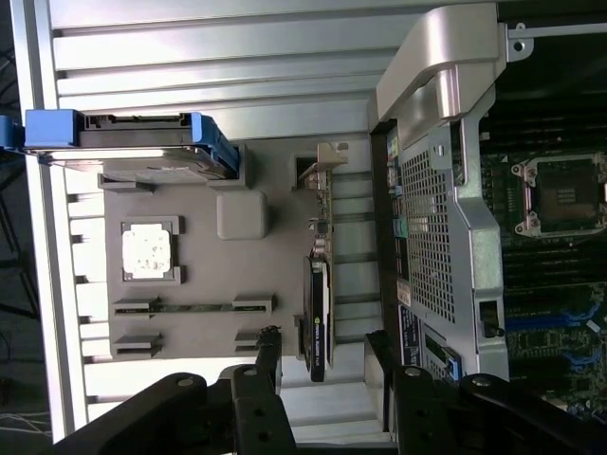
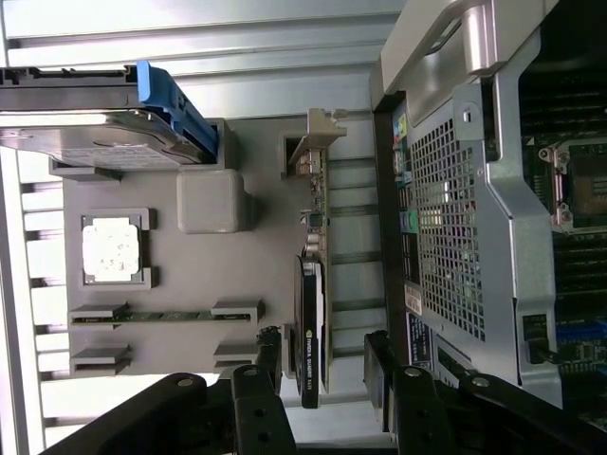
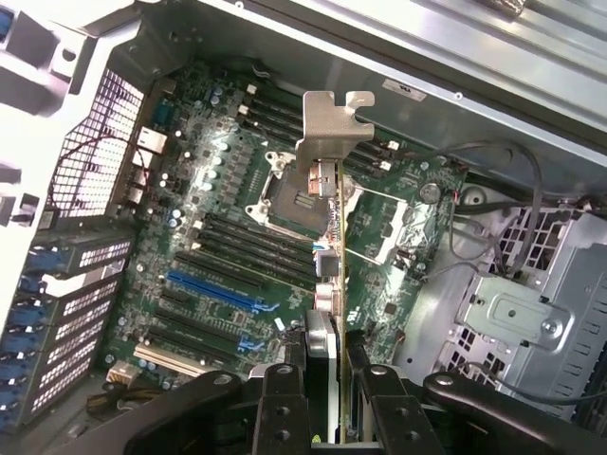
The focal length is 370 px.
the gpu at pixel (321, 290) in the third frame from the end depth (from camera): 271 millimeters
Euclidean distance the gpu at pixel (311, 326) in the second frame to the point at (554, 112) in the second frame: 256 millimeters
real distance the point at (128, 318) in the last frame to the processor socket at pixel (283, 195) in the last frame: 199 millimeters
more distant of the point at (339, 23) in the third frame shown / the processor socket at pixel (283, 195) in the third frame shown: the processor socket at pixel (283, 195) in the third frame shown
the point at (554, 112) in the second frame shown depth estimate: 293 millimeters
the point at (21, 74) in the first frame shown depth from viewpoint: 359 millimeters
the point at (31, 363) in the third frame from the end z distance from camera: 1219 millimeters
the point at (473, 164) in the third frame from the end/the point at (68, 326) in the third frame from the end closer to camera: the point at (473, 164) in the third frame from the end
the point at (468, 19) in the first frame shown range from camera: 193 millimeters
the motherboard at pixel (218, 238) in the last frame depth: 363 millimeters
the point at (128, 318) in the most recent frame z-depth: 374 millimeters
